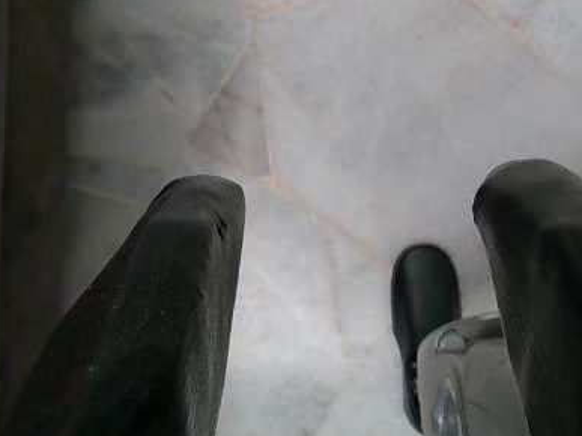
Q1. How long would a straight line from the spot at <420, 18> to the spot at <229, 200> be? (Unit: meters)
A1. 0.599 m

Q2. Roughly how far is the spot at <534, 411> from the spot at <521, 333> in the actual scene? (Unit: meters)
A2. 0.010 m

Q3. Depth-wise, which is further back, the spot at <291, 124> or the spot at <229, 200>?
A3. the spot at <291, 124>

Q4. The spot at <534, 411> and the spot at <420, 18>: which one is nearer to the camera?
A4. the spot at <534, 411>

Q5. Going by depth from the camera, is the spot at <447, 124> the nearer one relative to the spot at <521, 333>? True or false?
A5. false

